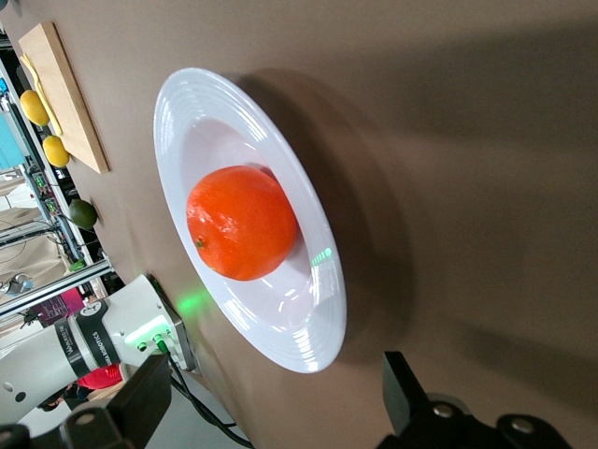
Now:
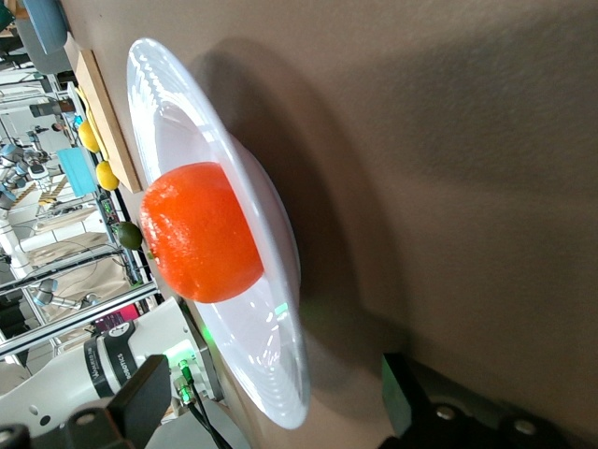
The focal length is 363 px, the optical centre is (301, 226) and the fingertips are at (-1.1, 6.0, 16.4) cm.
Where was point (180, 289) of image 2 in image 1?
[225, 272]
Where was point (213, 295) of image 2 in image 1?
[252, 275]
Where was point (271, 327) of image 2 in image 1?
[291, 299]
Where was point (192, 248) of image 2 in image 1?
[242, 239]
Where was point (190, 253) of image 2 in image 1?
[240, 243]
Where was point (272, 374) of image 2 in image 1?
[295, 333]
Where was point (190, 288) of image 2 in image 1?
[235, 271]
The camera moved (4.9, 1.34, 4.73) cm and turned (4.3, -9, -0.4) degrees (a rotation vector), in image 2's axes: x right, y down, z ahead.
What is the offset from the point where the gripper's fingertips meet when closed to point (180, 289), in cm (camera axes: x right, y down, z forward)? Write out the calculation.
In image 1: (225, 272)
Lens distortion: small
Without the rotation = (225, 272) rotated by (-4.3, 9, 0.4) degrees = (282, 298)
Shift in x = 282 − 180 = 102 px
Pixels from centre = 282 − 301 = -19 px
Depth = (focal length × move right − pixels from centre × move ahead) / shift = (363 × 4.9 − (-19) × 4.73) / 102 = (1778.7 − (-89.87)) / 102 = 1868.57 / 102 = 18.3 cm
Right of the camera = (x − centre x) × depth / focal length = (180 − 301) × 18.3 / 363 = -6.1 cm
Down from the camera = (y − centre y) × depth / focal length = (289 − 226) × 18.3 / 363 = 3.2 cm
Offset = (right, down, depth) − fingertips = (-6.1, 3.2, 18.3) − (-1.1, 6.0, 16.4) = (-5.0, -2.8, 1.9) cm
Would closing now pinch that exact spot? no
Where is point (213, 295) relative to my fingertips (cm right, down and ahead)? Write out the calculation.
In image 1: (252, 275)
Lens distortion: small
Without the rotation = (252, 275) rotated by (-4.3, 9, 0.4) degrees = (309, 302)
Shift in x = 309 − 213 = 96 px
Pixels from centre = 309 − 301 = 8 px
Depth = (focal length × move right − pixels from centre × move ahead) / shift = (363 × 4.9 − 8 × 4.73) / 96 = (1778.7 − 37.84) / 96 = 1740.86 / 96 = 18.1 cm
Right of the camera = (x − centre x) × depth / focal length = (213 − 301) × 18.1 / 363 = -4.4 cm
Down from the camera = (y − centre y) × depth / focal length = (295 − 226) × 18.1 / 363 = 3.4 cm
Offset = (right, down, depth) − fingertips = (-4.4, 3.4, 18.1) − (-1.1, 6.0, 16.4) = (-3.3, -2.6, 1.7) cm
Would closing now pinch that exact spot? no
